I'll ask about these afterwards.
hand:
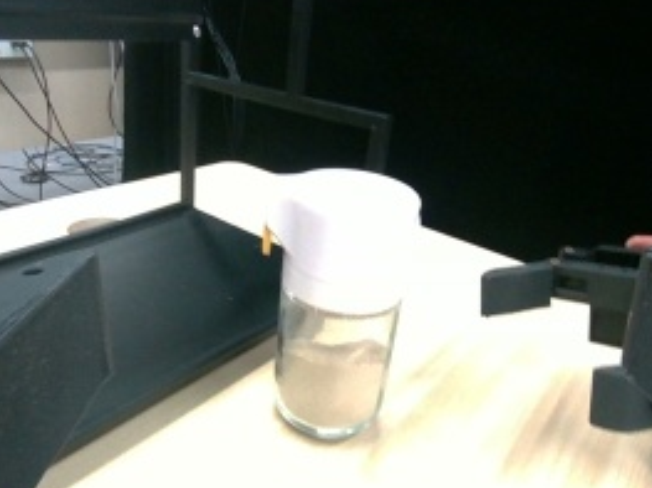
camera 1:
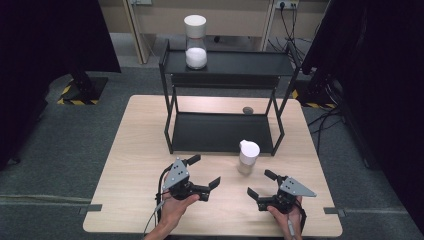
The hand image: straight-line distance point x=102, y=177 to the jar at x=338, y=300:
214.3 cm
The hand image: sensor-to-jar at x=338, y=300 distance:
23.5 cm
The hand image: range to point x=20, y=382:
6.9 cm
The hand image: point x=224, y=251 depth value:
43.1 cm
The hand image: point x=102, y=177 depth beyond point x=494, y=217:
99.9 cm
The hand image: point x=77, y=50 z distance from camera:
158.5 cm
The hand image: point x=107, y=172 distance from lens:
217.9 cm
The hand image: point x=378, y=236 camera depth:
22.1 cm
